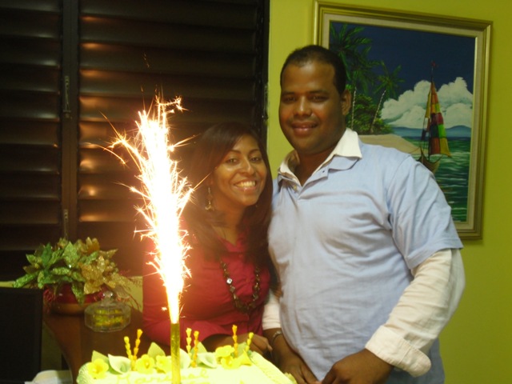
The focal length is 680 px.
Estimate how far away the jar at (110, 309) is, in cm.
195.0
